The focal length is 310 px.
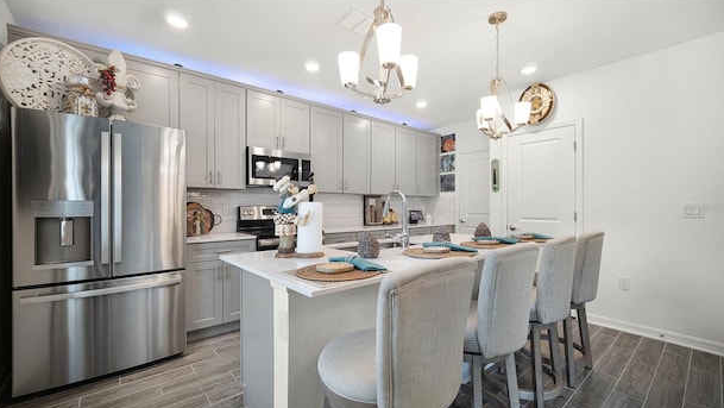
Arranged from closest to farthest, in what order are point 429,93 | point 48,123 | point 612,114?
point 48,123, point 612,114, point 429,93

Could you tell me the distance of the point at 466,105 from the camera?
4327 millimetres

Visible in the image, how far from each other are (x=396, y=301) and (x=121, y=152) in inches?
93.4

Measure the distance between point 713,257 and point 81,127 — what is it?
16.4 ft

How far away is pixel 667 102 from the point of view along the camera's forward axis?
9.24 ft

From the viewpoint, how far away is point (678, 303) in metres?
2.73

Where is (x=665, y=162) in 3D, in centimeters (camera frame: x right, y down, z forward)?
(279, -38, 282)

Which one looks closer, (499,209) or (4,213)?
(4,213)

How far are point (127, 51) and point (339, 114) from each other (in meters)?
2.25

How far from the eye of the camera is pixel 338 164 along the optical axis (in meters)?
4.12

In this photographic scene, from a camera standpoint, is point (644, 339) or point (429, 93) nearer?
point (644, 339)

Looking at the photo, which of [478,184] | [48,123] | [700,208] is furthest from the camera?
[478,184]

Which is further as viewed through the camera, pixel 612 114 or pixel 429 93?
pixel 429 93

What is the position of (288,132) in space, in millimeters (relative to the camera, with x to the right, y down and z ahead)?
(-864, -836, 3634)

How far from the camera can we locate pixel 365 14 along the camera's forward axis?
7.50ft

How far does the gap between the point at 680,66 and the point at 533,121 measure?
4.09 feet

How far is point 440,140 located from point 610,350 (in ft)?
12.6

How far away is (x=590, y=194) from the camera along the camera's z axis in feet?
10.7

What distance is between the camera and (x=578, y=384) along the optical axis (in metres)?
2.08

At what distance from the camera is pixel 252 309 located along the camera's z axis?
1.65 m

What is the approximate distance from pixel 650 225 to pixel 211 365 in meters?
4.08

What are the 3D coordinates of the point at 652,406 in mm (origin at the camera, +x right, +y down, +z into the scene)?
(1761, 1227, 1843)

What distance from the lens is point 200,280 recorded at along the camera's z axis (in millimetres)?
2822
